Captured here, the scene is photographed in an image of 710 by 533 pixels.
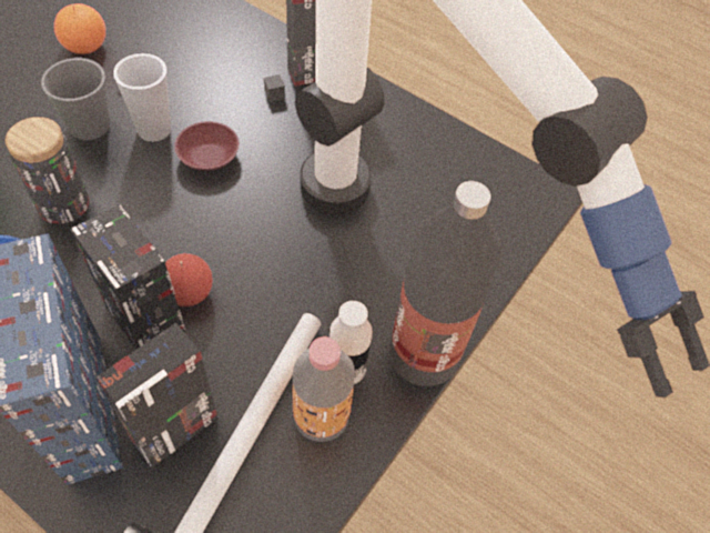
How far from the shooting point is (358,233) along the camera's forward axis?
99.1 centimetres

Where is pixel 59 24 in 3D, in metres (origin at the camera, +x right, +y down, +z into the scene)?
(-0.454, -0.370, 1.105)

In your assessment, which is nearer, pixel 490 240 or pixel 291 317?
pixel 490 240

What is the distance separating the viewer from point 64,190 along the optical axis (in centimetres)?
92.0

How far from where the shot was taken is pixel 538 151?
2.342 ft

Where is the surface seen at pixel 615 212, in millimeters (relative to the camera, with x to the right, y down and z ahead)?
(247, -51, 683)

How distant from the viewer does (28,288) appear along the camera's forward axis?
0.664 meters

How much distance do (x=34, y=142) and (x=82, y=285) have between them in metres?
0.185

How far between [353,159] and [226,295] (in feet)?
0.798

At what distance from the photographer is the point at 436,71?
2.451 m

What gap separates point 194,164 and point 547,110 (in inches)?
21.34

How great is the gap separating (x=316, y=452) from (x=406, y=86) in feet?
5.888

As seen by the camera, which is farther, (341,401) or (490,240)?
(341,401)

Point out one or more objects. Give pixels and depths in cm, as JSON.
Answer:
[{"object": "bottle", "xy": [445, 288], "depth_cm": 68.7}, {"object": "box", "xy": [161, 393], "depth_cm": 69.4}, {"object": "cube", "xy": [274, 88], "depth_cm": 110.1}]

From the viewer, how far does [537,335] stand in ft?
6.249

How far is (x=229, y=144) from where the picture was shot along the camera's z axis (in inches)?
41.53

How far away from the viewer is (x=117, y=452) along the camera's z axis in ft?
2.557
